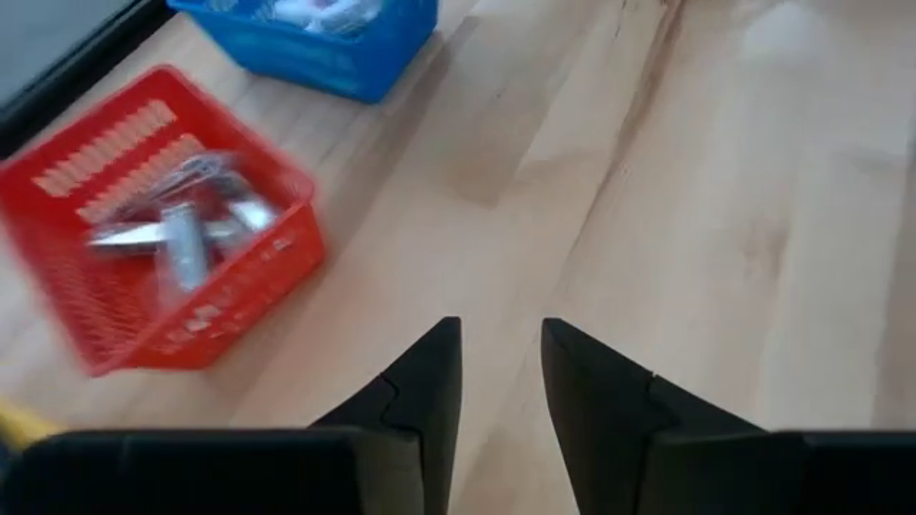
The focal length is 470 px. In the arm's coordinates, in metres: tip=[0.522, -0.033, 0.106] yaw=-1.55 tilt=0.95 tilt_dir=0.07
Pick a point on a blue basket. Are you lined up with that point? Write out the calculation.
Blue basket: pixel (351, 66)
Spot straight below the gripper: (506, 445)
Gap right in the picture ~ -0.079 m
Gap up in the picture ~ 0.202 m
Picture right, in the arm's axes = (cos(yaw), sin(yaw)) = (cos(-1.55), sin(-1.55)) = (0.021, -1.000)
Picture up, in the arm's axes = (-sin(yaw), cos(yaw)) = (1.000, 0.021)
Move = gap right * picture right + gap up * picture up = -0.079 * (0.021, -1.000) + 0.202 * (1.000, 0.021) = (0.200, 0.083) m
Goal = tip + move = (0.522, -0.033) + (0.200, 0.083) = (0.722, 0.050) m
Distance to move = sqrt(0.200**2 + 0.083**2) = 0.217 m
Lined up (within 0.02 m)? 0.217 >= 0.02, so no
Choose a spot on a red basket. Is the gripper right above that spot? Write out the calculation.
Red basket: pixel (161, 120)
Spot straight below the gripper: (506, 445)
Gap right in the picture ~ -0.192 m
Gap up in the picture ~ 0.177 m
Picture right, in the arm's axes = (cos(yaw), sin(yaw)) = (cos(-1.55), sin(-1.55)) = (0.021, -1.000)
Picture up, in the arm's axes = (-sin(yaw), cos(yaw)) = (1.000, 0.021)
Move = gap right * picture right + gap up * picture up = -0.192 * (0.021, -1.000) + 0.177 * (1.000, 0.021) = (0.173, 0.196) m
Goal = tip + move = (0.522, -0.033) + (0.173, 0.196) = (0.695, 0.163) m
Distance to move = sqrt(0.173**2 + 0.196**2) = 0.261 m
Lined up (within 0.02 m)? 0.261 >= 0.02, so no
